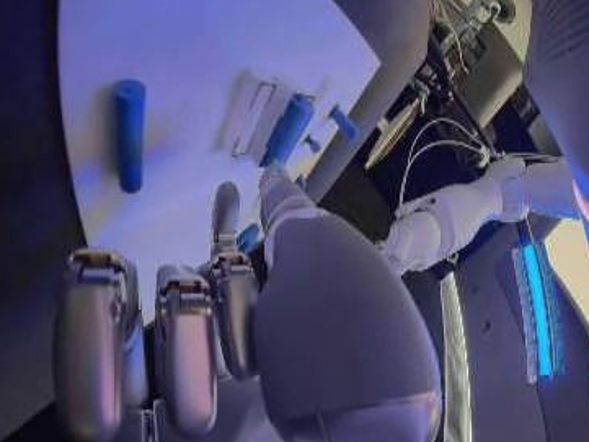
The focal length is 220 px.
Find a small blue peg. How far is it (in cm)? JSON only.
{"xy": [128, 134], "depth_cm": 8.4}
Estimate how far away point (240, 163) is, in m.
0.208
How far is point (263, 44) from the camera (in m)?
0.122
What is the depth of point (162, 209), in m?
0.164
